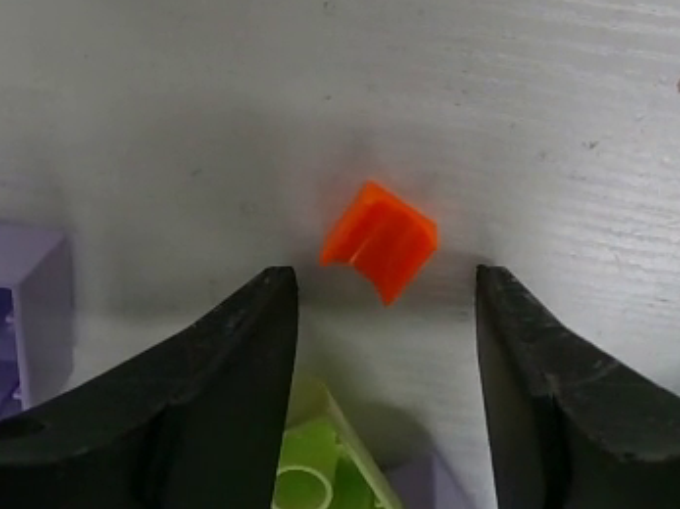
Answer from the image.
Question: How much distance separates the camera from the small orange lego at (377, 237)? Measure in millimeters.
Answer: About 139 millimeters.

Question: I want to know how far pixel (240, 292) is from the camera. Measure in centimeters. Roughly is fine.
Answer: About 13 centimeters.

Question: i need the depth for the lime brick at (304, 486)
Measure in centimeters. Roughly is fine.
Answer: About 15 centimeters.

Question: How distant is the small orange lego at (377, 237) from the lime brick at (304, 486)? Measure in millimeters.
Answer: About 50 millimeters.

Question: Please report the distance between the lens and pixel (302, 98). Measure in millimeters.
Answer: About 135 millimeters.

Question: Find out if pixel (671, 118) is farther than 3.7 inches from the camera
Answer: Yep.

